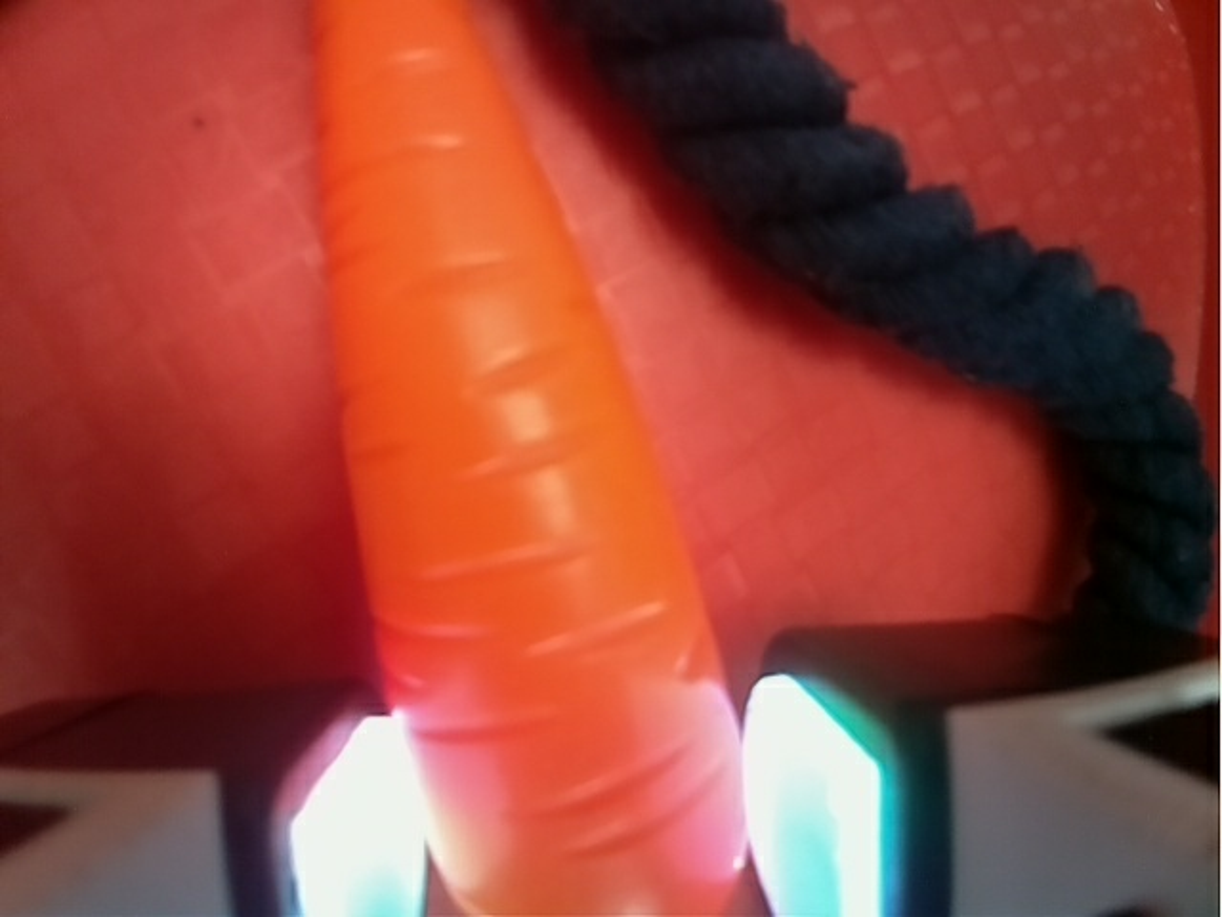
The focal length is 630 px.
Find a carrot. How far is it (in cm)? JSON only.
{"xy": [554, 669], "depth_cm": 4.6}
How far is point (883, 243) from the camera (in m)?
0.063
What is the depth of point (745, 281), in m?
0.075
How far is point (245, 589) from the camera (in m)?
0.061
